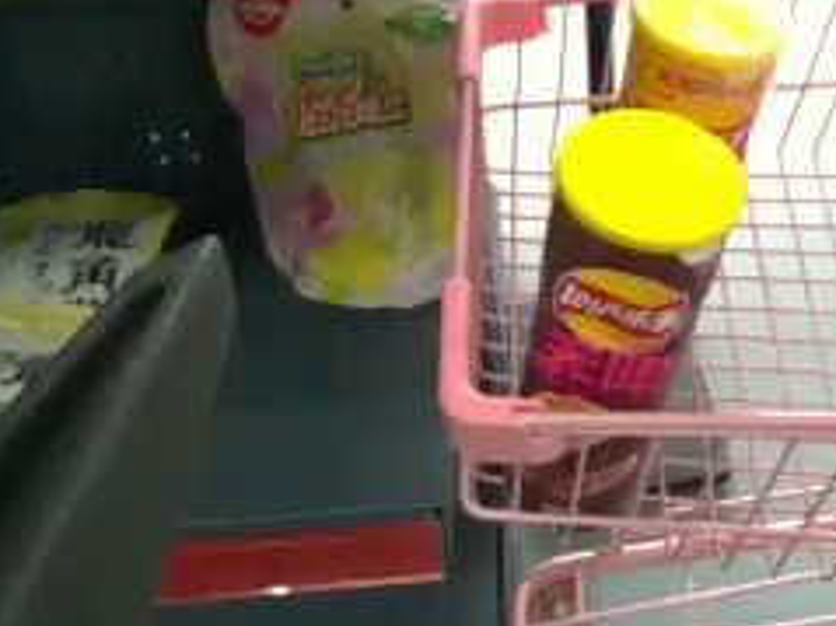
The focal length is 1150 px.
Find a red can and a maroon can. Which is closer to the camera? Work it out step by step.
Red can: pixel (694, 40), depth ≈ 47.3 cm
Maroon can: pixel (634, 264), depth ≈ 40.2 cm
Compare the depths: 40.2 < 47.3
Answer: maroon can
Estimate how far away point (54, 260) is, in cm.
78.2
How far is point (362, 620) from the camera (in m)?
1.04
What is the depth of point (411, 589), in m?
1.06
